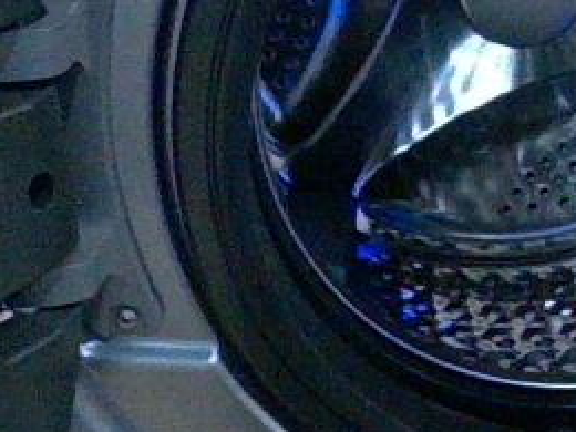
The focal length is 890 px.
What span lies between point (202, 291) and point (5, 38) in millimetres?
123

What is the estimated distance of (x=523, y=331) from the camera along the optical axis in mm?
748

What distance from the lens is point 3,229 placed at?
0.923 feet

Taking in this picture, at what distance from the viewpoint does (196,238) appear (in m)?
0.345

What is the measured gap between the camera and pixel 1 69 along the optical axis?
0.931 ft

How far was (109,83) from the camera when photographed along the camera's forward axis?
12.47 inches

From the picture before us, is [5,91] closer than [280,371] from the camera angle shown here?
Yes

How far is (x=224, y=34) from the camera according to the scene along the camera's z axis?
0.315 meters

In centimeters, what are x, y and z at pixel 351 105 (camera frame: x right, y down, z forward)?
(5.7, -9.5, 79.6)

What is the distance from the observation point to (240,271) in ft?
1.163

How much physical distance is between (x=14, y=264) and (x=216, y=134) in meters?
0.087

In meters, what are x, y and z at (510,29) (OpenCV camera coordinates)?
(0.187, -0.154, 0.757)

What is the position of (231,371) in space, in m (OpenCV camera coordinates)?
(-0.024, 0.066, 0.371)

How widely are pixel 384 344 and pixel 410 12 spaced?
386 mm

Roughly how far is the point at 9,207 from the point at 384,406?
192mm

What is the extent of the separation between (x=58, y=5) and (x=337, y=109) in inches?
20.12

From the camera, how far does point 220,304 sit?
358 millimetres

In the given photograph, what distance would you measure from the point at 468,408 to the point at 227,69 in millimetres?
220

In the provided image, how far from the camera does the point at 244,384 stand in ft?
1.231
